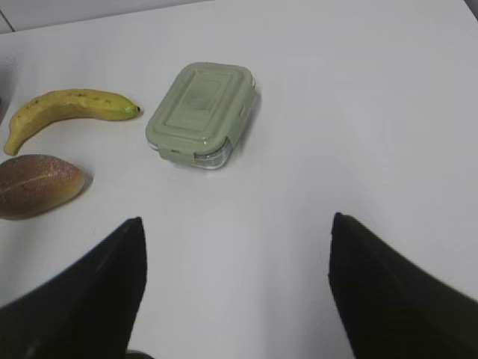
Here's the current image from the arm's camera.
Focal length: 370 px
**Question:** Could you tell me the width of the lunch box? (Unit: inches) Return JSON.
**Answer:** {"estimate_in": 4.2}

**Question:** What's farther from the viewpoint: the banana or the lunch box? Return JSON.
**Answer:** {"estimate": "banana"}

